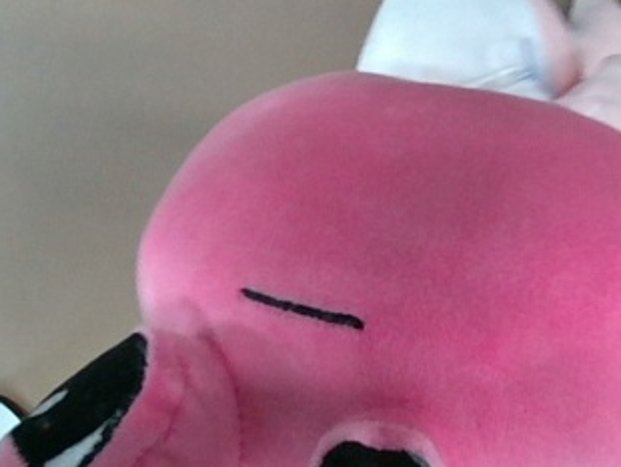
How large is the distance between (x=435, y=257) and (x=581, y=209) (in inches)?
1.54

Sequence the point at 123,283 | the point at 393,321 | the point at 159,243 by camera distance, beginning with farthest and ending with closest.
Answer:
the point at 123,283
the point at 159,243
the point at 393,321

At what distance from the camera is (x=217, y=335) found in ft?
0.627

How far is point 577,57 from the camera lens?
34.2 cm

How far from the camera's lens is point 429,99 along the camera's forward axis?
0.708 ft

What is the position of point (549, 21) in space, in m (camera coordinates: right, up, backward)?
(0.104, 0.092, -0.327)

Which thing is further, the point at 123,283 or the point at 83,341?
the point at 83,341

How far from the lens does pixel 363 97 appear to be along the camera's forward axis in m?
0.216

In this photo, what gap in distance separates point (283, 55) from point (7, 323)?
20.33 inches

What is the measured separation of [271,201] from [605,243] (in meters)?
0.082

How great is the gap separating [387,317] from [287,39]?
0.417 meters

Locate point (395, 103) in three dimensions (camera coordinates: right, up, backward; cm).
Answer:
(2.4, 3.6, -21.3)

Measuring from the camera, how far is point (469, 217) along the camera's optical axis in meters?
0.183

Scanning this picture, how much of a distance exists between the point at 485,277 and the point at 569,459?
4.5 cm

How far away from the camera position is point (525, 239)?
17.9 centimetres

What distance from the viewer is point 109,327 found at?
2.633ft

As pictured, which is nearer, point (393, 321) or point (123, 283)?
point (393, 321)

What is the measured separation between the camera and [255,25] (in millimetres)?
572

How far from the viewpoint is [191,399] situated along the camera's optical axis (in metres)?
0.182

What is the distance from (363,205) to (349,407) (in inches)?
1.91

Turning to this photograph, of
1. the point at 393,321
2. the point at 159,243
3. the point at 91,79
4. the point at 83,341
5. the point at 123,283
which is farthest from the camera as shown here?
the point at 83,341

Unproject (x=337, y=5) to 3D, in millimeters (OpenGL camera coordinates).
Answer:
(20, 153, -527)

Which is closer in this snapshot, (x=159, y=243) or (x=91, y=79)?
(x=159, y=243)
